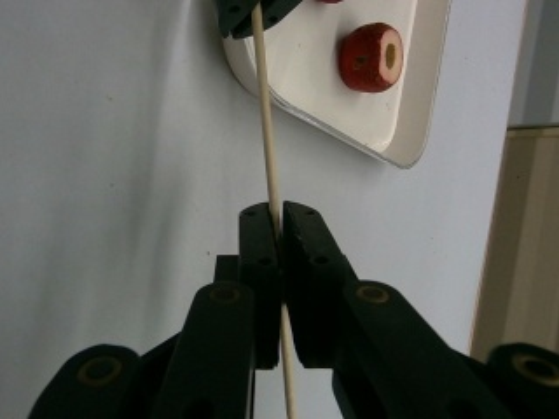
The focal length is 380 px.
Looking at this photo, is point (402, 287) or point (201, 168) farther from where the picture was taken?
Options: point (201, 168) | point (402, 287)
Answer: point (402, 287)
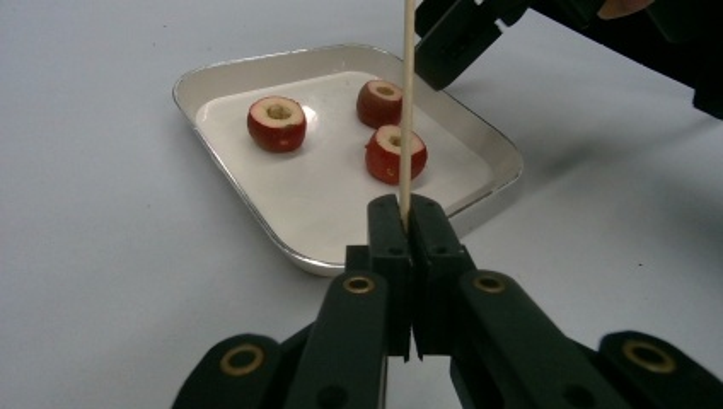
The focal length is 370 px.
Looking at this photo, is point (318, 290) or point (682, 217) farther from where the picture was taken?
Options: point (318, 290) | point (682, 217)
Answer: point (682, 217)
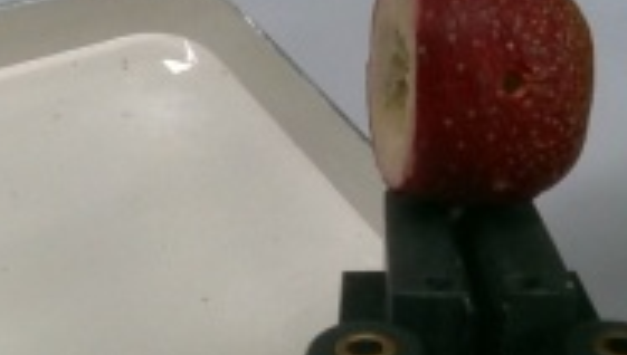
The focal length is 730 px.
Looking at this photo, is the plate at (1, 226) or point (544, 41) farther from where the picture was taken?
Options: point (544, 41) | the plate at (1, 226)
Answer: the plate at (1, 226)
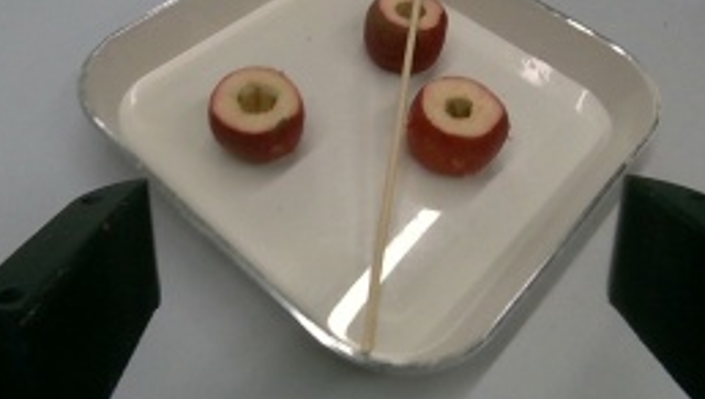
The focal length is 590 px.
Looking at this photo, is the thin wooden skewer at (397, 135) or point (315, 307) farther from where the picture was taken?
Options: the thin wooden skewer at (397, 135) | point (315, 307)
Answer: the thin wooden skewer at (397, 135)
